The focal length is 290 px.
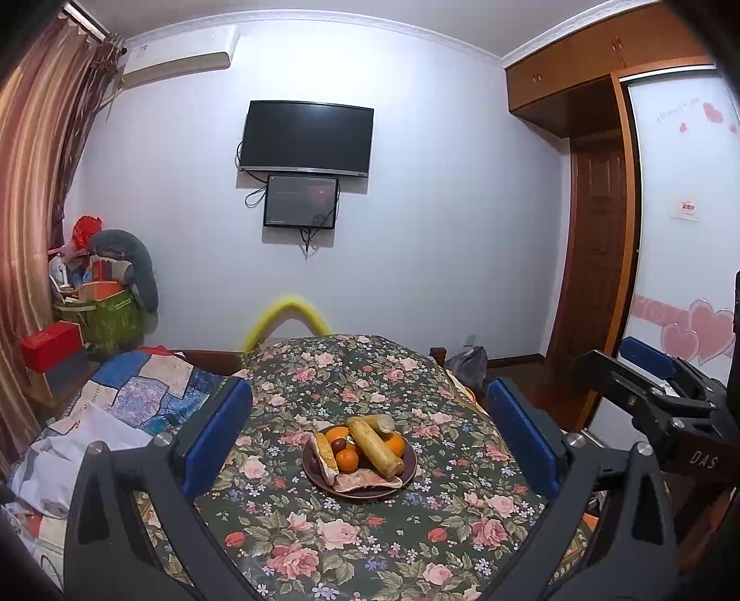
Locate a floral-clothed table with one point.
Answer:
(370,546)

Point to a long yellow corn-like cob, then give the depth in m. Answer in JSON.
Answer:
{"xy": [375, 446], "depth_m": 0.390}

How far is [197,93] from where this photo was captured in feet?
3.82

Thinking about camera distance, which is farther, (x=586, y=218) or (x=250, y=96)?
(x=586, y=218)

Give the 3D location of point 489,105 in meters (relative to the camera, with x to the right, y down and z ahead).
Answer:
(0.868, -1.417, 1.603)

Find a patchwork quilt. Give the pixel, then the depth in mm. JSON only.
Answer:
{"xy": [139, 388], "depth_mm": 693}

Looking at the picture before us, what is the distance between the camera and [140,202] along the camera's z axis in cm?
123.8

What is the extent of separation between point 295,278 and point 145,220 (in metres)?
1.04

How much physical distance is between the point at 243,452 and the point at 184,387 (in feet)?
2.08

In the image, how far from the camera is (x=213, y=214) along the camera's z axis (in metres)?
1.39

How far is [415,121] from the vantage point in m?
1.53

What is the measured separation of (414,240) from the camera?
1.71 m

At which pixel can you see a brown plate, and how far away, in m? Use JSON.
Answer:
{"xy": [410, 467], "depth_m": 0.411}

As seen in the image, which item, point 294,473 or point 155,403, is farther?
point 155,403

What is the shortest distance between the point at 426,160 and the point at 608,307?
1.66 m

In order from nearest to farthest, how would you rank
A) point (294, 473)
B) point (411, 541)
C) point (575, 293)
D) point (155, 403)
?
point (411, 541)
point (294, 473)
point (155, 403)
point (575, 293)

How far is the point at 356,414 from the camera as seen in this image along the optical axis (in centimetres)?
61.1

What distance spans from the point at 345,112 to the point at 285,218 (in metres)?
0.71

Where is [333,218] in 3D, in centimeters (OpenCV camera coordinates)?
(-20.3, -43.2, 149.2)

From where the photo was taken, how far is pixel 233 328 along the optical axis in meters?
1.57

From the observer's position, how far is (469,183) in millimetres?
1707
